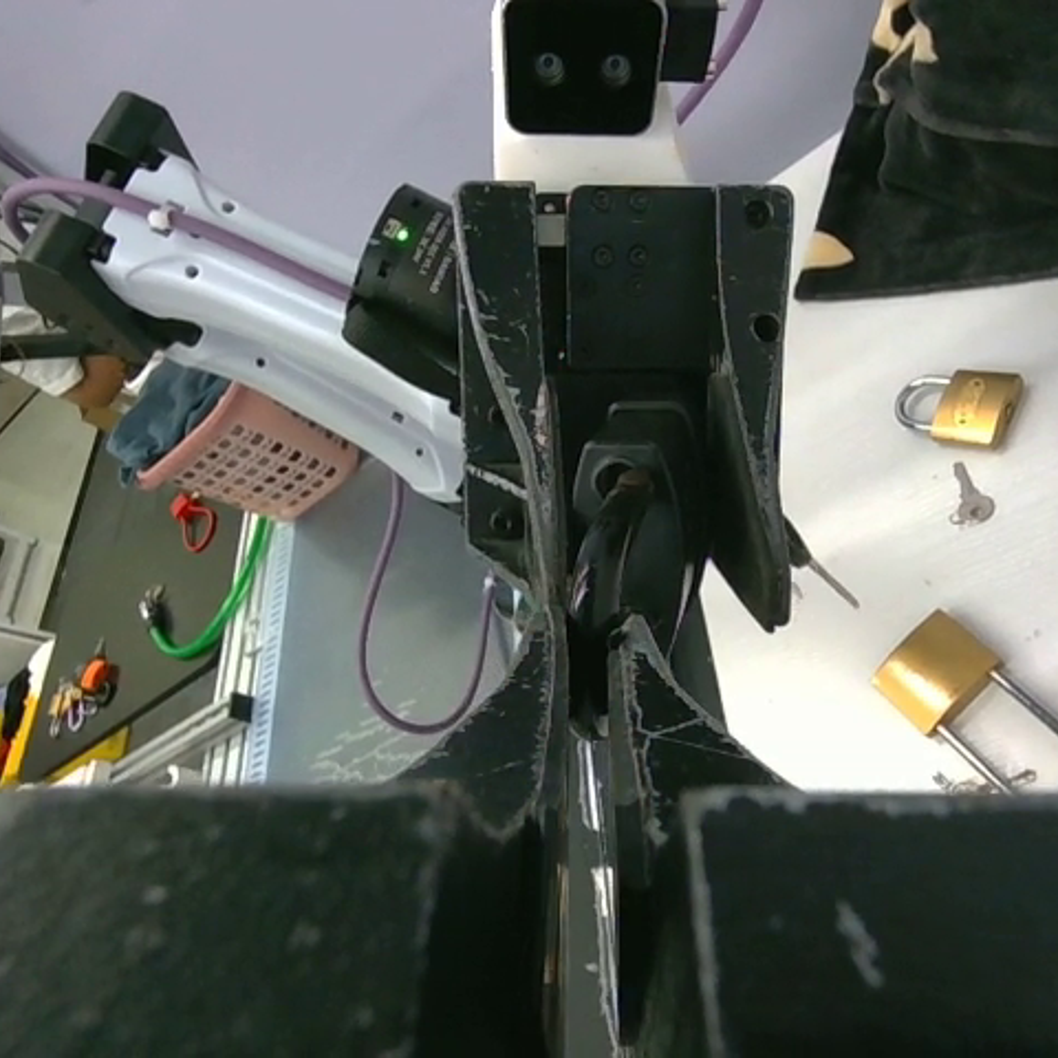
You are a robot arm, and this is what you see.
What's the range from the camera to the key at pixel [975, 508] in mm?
About 500 millimetres.
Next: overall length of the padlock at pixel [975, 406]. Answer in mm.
About 75 millimetres.
